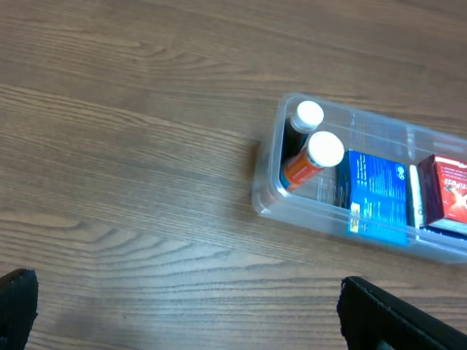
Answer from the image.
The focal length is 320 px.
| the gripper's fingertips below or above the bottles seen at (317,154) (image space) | below |
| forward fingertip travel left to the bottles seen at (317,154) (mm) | 196 |
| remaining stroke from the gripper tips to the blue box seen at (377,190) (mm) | 285 |
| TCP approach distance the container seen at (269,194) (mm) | 228 |
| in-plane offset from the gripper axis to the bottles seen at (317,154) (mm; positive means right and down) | (119, 37) |
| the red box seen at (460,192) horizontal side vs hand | right |
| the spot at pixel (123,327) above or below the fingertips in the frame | below |
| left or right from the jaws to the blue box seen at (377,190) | right |
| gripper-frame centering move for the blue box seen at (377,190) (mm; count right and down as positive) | (246, 122) |
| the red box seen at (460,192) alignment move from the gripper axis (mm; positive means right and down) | (328, 111) |
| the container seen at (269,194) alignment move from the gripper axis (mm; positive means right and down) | (89, 97) |
